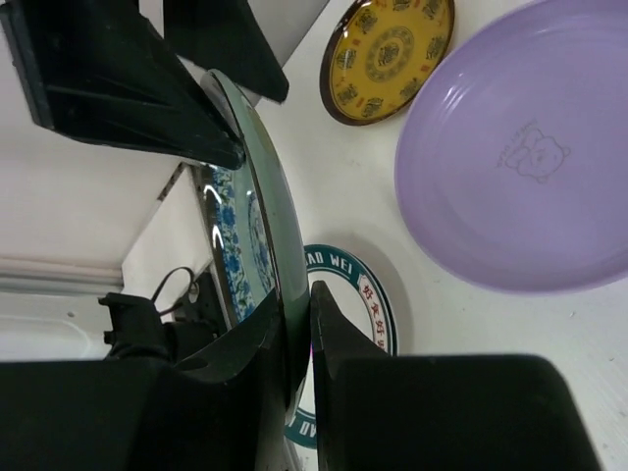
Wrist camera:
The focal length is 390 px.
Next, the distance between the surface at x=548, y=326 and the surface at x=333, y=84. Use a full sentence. A straight line from the surface at x=548, y=326 to the surface at x=333, y=84 would be 29.9 cm long.
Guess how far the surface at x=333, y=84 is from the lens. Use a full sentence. The surface at x=333, y=84 sits 40.5 cm from the camera.
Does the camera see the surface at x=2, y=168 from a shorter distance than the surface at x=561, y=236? no
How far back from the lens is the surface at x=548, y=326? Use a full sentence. The surface at x=548, y=326 appears at a camera distance of 24.4 cm.
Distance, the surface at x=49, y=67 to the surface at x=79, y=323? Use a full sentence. As the crow flies, the surface at x=49, y=67 to the surface at x=79, y=323 is 29.0 cm.
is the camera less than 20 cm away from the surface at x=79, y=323 no
